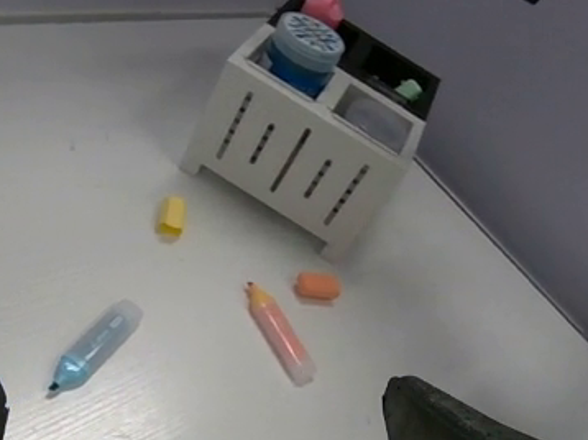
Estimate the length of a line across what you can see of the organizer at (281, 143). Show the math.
Real size ≈ 18.4 cm
Edge pixels: (224, 70), (400, 178)
Apparent size = √((400 − 224)² + (178 − 70)²) = 206 px
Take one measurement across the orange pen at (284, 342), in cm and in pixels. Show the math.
Real size ≈ 10.4 cm
Edge pixels: (248, 283), (308, 381)
Apparent size = √((308 − 248)² + (381 − 283)²) = 115 px
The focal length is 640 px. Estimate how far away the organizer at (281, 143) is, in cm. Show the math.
Depth = focal length × real size / apparent size = 640 × 18.4 / 206 = 57.2 cm
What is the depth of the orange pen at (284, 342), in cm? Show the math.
Depth = focal length × real size / apparent size = 640 × 10.4 / 115 = 57.9 cm
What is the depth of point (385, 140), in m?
0.584
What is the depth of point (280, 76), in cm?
57.7
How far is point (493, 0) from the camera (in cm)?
77.9
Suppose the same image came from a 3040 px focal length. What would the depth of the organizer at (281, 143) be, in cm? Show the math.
Depth = focal length × real size / apparent size = 3040 × 18.4 / 206 = 271.5 cm
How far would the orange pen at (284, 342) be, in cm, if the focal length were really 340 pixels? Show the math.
Depth = focal length × real size / apparent size = 340 × 10.4 / 115 = 30.7 cm
